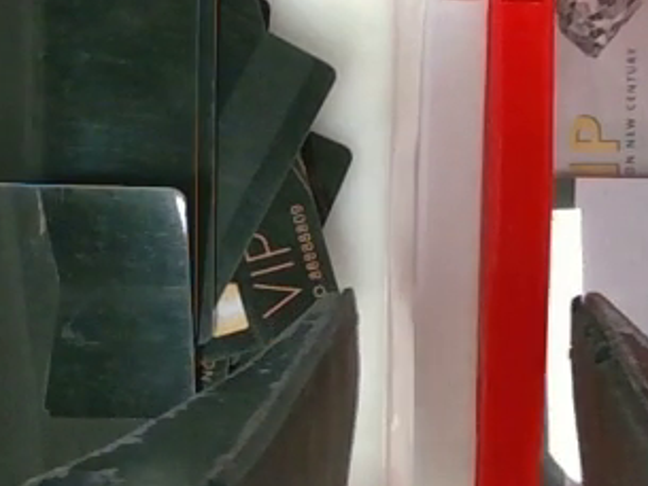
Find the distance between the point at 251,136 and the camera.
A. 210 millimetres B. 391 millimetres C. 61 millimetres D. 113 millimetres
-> A
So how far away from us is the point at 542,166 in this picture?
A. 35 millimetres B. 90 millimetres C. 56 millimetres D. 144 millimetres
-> D
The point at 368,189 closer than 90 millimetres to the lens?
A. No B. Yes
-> A
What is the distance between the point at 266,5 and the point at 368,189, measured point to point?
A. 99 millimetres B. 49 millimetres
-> B
